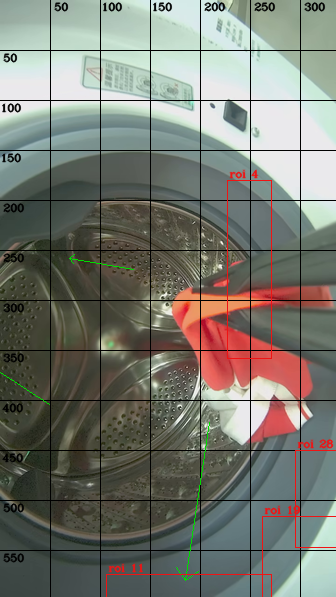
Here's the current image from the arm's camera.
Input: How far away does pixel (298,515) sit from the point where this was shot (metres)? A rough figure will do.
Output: 0.17m.
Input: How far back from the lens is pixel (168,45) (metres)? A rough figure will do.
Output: Maybe 0.14m.
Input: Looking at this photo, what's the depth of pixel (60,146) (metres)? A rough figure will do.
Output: Somewhere near 0.11m.
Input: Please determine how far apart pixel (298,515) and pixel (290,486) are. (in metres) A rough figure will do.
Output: Estimated: 0.02m.
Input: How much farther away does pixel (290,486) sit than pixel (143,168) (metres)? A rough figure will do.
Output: Close to 0.06m.
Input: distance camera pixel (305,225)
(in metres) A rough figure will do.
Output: Pixel (305,225) sits about 0.18m away.
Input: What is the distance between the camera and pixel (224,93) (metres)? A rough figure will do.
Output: Looks like 0.16m.
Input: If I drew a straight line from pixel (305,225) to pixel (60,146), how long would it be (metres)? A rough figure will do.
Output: 0.18m or so.
